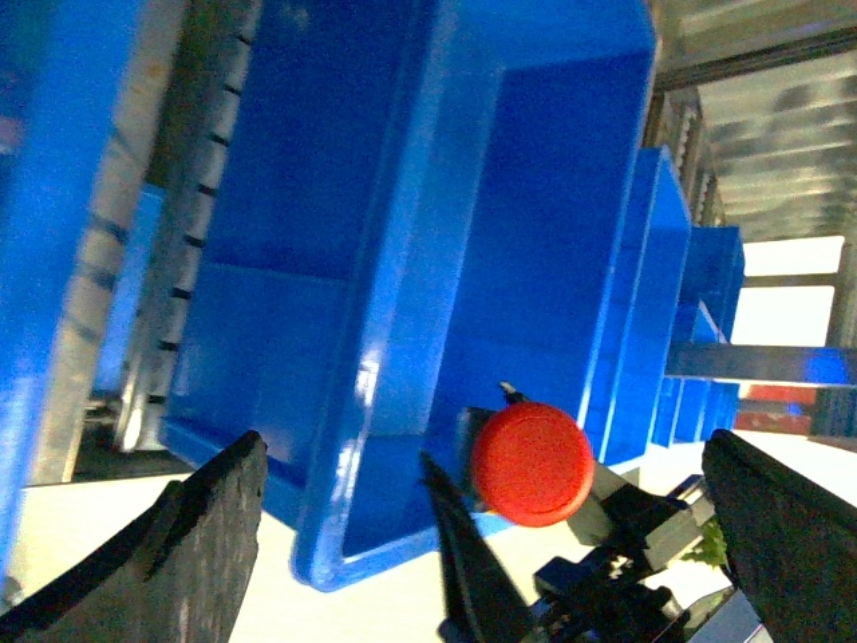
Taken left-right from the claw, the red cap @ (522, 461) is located 2.9 cm to the right.
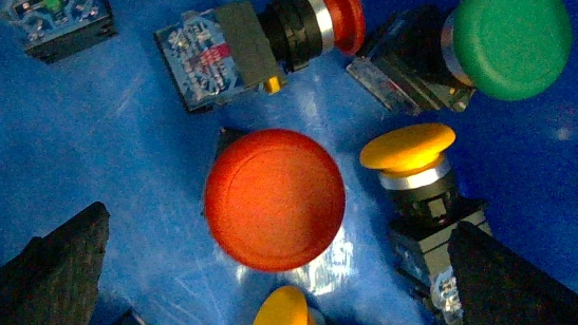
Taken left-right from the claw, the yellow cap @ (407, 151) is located 5.6 cm to the right.
